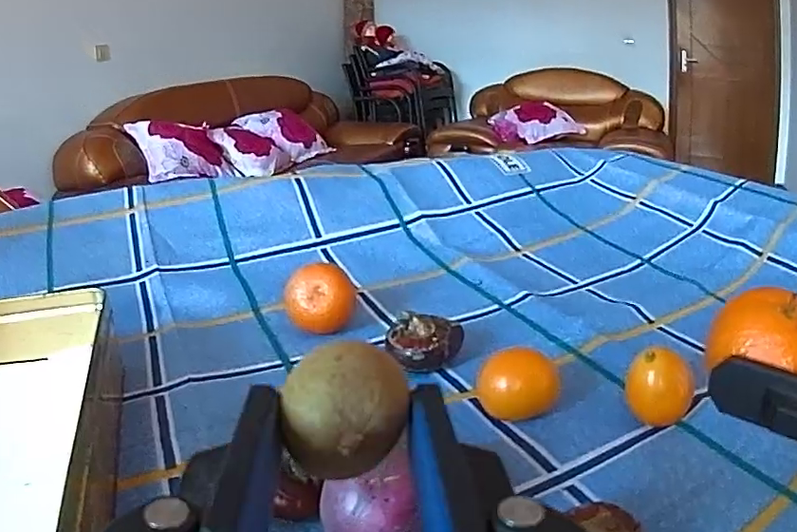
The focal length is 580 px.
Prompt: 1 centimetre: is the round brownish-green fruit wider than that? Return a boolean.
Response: true

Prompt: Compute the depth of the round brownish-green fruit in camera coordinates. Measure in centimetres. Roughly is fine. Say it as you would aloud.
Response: eleven centimetres

